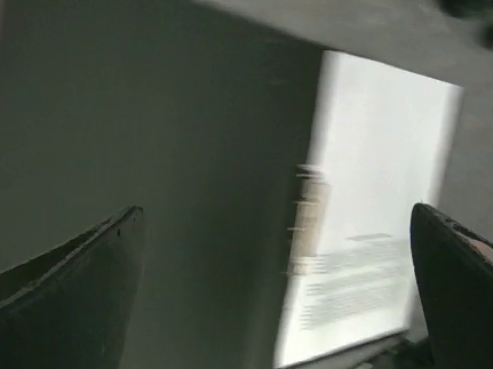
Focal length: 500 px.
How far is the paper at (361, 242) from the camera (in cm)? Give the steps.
Actual span ≈ 30.0 cm
Endpoints: (343, 347), (393, 67)
Apparent span = √((393 − 343)² + (347 − 67)²) = 284 px
Distance from the camera = focal length × actual span / apparent span = 500 × 30.0 / 284 = 52.8 cm
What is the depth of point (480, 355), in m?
0.10
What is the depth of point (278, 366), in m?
0.47
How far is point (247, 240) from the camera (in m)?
0.41
